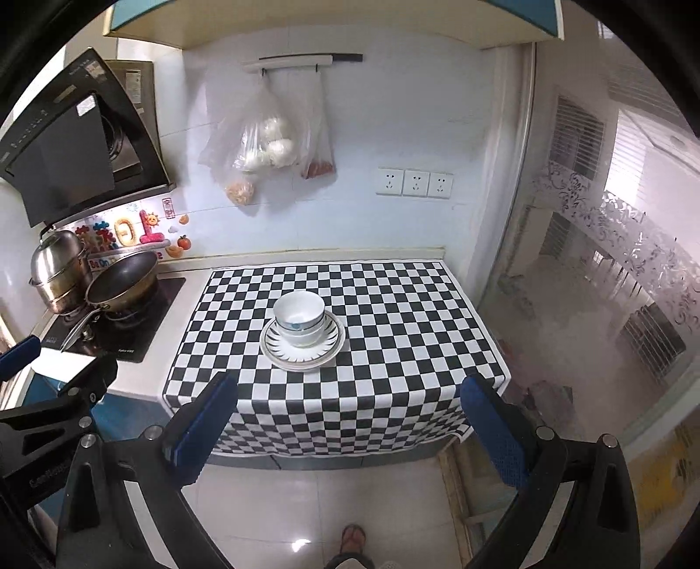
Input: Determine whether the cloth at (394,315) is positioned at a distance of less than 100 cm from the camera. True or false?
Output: true
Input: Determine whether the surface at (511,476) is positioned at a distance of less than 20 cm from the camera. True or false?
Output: true
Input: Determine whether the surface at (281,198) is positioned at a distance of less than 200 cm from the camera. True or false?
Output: true
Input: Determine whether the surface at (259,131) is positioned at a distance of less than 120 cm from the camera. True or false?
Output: true
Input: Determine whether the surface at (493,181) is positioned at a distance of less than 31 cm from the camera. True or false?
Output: false
